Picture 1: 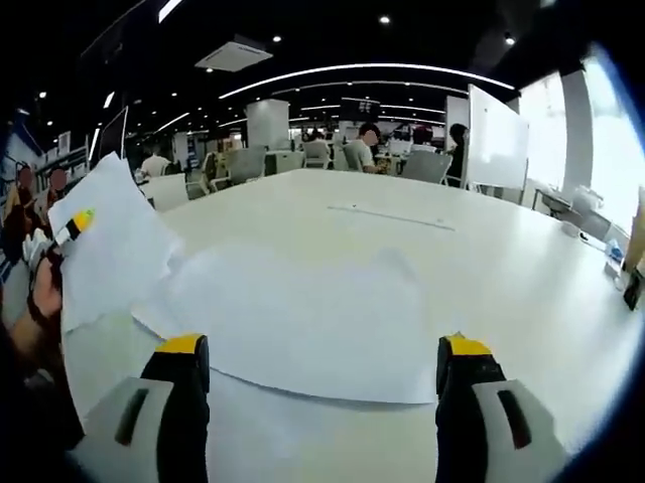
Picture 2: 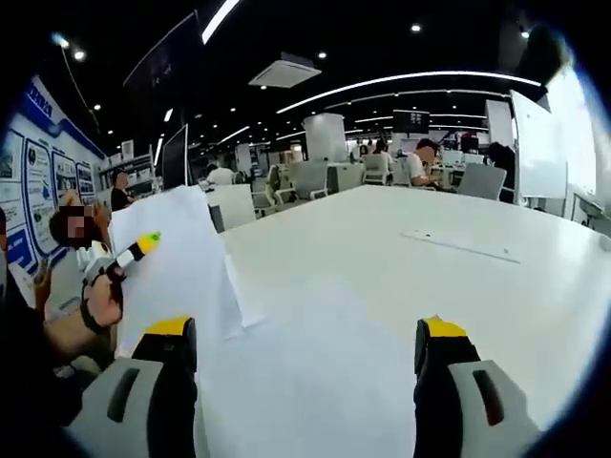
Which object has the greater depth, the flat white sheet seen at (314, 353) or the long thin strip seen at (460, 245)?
the long thin strip
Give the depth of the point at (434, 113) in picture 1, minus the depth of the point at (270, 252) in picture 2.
3.94 meters
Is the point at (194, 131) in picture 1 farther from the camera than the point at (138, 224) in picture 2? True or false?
true
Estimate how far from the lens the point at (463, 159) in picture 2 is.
2.39 meters
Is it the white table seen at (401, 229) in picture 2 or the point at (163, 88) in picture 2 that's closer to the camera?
the white table seen at (401, 229) in picture 2
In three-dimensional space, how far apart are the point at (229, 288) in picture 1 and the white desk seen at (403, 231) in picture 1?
0.30 meters
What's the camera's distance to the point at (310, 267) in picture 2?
0.35 meters
